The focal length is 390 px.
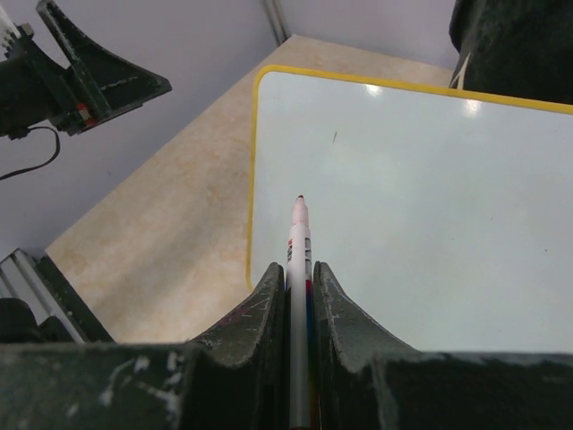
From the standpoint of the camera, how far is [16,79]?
0.347 m

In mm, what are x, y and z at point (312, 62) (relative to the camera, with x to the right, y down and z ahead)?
(57, -326, 825)

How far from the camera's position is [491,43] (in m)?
0.404

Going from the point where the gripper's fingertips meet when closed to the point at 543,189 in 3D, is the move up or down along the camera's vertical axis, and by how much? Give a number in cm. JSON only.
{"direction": "up", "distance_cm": 4.0}

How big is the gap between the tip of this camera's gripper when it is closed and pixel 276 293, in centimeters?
4.0

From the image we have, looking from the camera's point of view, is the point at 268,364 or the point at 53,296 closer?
the point at 268,364

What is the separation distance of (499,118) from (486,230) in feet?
0.291

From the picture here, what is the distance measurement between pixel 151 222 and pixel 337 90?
44.7 centimetres

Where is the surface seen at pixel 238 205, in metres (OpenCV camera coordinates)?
(-0.077, -0.015, 0.641)

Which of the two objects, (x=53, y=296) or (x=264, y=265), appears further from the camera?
(x=53, y=296)

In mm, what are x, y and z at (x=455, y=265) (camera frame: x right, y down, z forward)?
(147, 44, 327)

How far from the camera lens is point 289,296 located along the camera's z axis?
0.127 meters

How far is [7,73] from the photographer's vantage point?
345 millimetres

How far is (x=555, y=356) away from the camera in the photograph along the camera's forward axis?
32 mm

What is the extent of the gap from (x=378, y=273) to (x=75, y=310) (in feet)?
1.613

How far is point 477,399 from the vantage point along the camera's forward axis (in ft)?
0.099

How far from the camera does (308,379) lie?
0.328ft

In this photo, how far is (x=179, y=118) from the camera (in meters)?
0.868

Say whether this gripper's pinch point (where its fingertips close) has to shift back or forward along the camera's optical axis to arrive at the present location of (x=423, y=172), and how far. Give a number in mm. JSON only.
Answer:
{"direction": "forward", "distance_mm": 179}

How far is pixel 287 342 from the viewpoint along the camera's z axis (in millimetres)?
110

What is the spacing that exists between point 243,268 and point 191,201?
7.37 inches

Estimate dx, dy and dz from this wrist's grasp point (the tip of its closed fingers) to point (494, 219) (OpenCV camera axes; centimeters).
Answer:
(16.1, -1.8, 15.0)

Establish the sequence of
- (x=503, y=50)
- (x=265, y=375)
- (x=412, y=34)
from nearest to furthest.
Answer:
(x=265, y=375)
(x=503, y=50)
(x=412, y=34)

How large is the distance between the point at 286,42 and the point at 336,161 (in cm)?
63.6

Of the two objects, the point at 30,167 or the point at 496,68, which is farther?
the point at 30,167

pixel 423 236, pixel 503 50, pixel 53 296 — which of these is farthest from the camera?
pixel 53 296

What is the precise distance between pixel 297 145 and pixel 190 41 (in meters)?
0.545
